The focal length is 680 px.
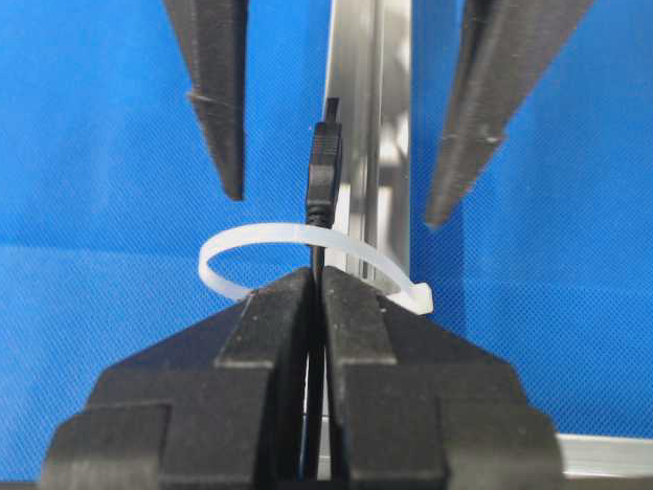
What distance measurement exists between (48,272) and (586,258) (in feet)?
0.586

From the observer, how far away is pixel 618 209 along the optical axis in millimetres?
238

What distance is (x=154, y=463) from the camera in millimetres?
67

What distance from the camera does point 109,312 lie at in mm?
216

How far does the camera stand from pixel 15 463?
0.640 feet

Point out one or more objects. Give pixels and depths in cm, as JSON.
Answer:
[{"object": "plug", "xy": [327, 172], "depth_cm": 16.7}]

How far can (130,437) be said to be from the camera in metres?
0.070

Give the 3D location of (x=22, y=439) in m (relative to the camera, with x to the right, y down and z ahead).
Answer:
(-0.089, 0.057, 0.198)

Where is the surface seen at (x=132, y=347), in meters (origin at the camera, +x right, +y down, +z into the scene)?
(-0.061, 0.032, 0.212)

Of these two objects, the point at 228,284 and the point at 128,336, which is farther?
the point at 128,336

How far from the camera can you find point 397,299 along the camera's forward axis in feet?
0.601

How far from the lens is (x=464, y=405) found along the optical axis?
7.6 cm

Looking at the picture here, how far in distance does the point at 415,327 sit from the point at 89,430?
0.170 feet

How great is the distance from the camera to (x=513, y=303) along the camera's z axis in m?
0.221

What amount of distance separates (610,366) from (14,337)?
7.35 inches

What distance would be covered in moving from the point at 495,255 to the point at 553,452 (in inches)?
6.49

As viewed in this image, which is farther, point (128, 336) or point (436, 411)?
point (128, 336)
